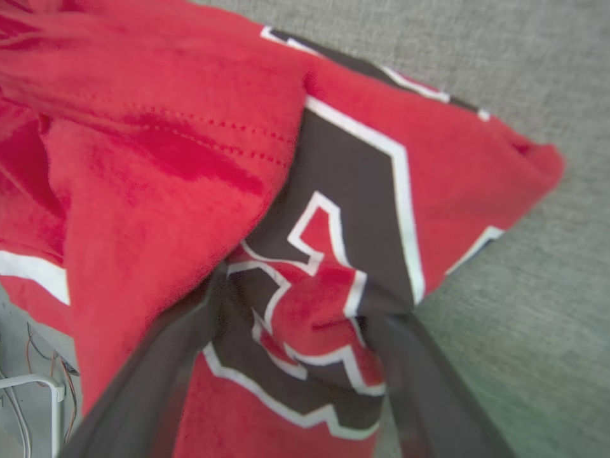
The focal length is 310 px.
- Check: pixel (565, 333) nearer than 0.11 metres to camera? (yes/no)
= Yes.
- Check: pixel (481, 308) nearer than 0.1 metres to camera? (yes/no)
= Yes.
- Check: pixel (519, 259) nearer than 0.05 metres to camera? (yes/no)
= No.
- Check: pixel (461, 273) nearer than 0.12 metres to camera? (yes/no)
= Yes.
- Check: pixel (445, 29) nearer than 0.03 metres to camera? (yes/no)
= No.
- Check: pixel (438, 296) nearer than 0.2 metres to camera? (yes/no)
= Yes.
